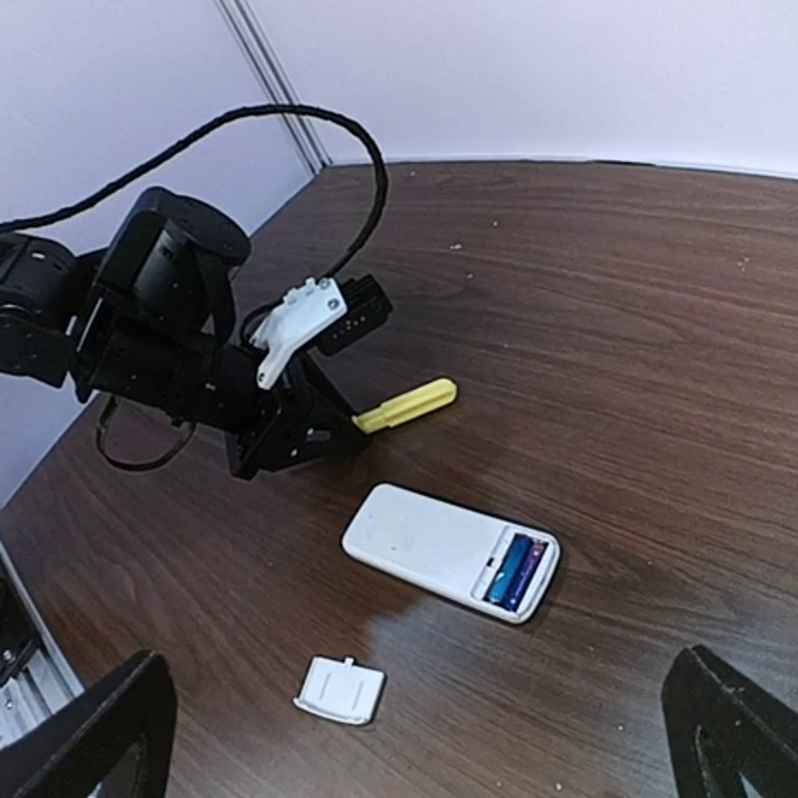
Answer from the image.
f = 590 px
- How far forward until the jaws are level with the small white scrap at column 340, row 690? Use a full sentence.
- Measured along the approach axis, the fingertips are short of the small white scrap at column 340, row 690 by 5.9 inches.
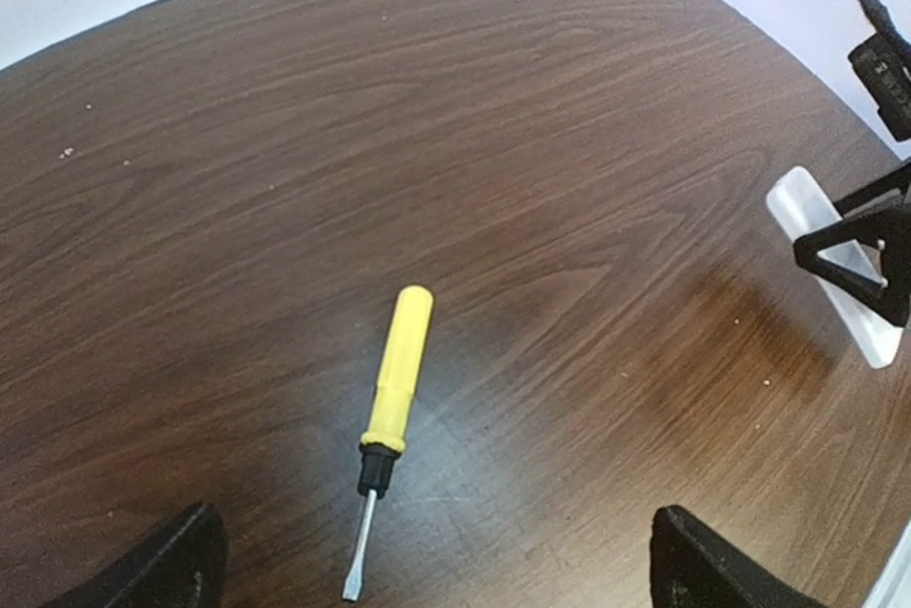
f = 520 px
- How far forward until the jaws are level with the screwdriver? Use a full sentence.
- Measured along the approach axis, the fingertips are short of the screwdriver by 3.8 inches.
